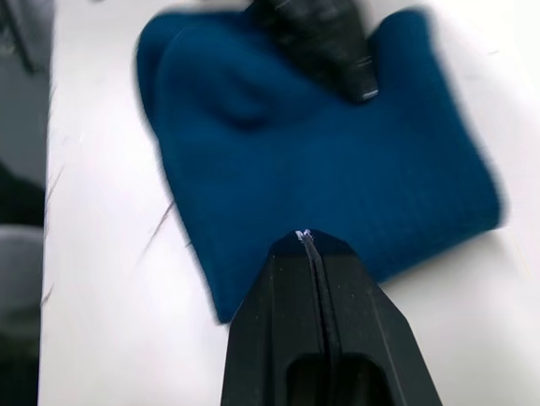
Q: Find the distance between point 327,322 and the camera. (Unit: millimeters) Number only.
A: 62
Q: I want to know how far point 271,191 is from the camera. (Unit: millimeters) Number only.
A: 114
Q: How much distance separates the camera from point 443,79 (millimeters)? Number only.
A: 120
Q: Checking: how far is point 200,112 from my camera right now (millimeters)? Number only.
A: 119
Q: I need to know if point 291,130 is closer than 52 mm to the camera.
A: No.
Q: Point 184,114 to point 278,146, how far (millimeters)? Number only.
A: 32
Q: distance from camera to point 184,114 (millimeters)? Number only.
A: 118
Q: From where this photo was taken, how far away is point 278,146 (millimeters)? Number only.
A: 122
